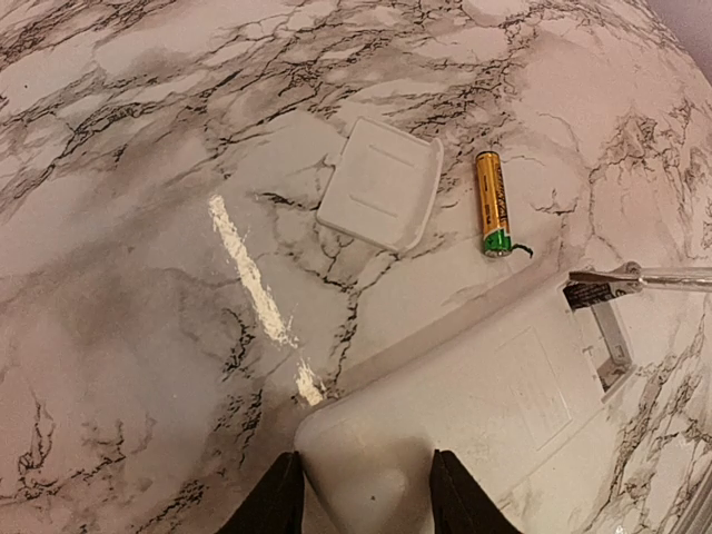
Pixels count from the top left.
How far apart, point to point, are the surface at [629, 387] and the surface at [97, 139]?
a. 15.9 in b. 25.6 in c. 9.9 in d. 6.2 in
c.

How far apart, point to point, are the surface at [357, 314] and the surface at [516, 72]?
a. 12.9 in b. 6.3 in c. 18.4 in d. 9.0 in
b.

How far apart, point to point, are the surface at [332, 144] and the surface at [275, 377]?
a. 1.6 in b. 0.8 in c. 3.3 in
c.

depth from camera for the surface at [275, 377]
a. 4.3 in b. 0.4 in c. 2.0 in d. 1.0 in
a.

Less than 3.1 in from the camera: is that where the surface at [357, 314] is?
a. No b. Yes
a.

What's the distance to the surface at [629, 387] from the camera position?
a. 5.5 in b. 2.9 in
a.

